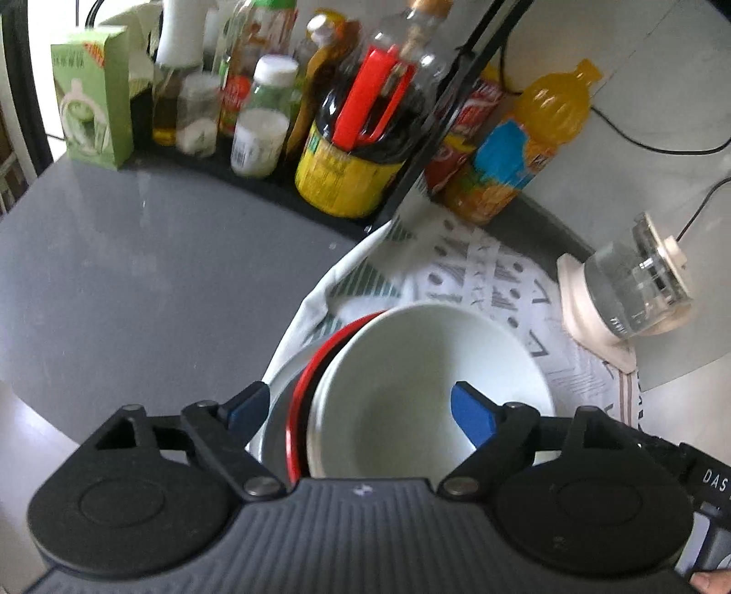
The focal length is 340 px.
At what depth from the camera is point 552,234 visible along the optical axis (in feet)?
1.593

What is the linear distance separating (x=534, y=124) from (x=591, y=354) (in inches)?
13.81

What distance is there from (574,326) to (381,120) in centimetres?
37.9

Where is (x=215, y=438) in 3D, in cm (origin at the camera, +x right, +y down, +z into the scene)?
(-3.6, 3.4, 7.6)

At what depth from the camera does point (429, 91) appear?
244 mm

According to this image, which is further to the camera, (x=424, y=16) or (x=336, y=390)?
(x=424, y=16)

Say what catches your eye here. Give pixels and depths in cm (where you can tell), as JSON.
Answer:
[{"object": "grey plate", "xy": [274, 429], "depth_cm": 20.3}, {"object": "grey counter", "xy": [137, 274], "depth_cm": 26.0}, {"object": "green box", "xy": [92, 92]}, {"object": "glass kettle", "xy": [634, 292]}, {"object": "white bowl", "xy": [424, 389], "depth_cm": 22.6}, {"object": "red-rimmed dish", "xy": [310, 379], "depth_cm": 17.0}]

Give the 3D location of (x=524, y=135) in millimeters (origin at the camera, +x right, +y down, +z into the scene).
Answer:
(185, -190, 319)

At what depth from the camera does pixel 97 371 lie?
21.3cm

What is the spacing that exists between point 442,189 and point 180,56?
36.6cm

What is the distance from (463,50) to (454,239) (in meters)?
0.237

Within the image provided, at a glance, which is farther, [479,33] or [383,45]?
[479,33]

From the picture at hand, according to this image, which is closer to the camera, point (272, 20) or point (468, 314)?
point (468, 314)

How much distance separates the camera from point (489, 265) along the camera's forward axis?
0.426 meters

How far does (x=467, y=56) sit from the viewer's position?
0.898ft

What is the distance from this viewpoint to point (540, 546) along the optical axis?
0.039 metres

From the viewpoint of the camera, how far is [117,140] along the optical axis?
262 millimetres

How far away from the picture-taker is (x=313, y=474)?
0.141 m
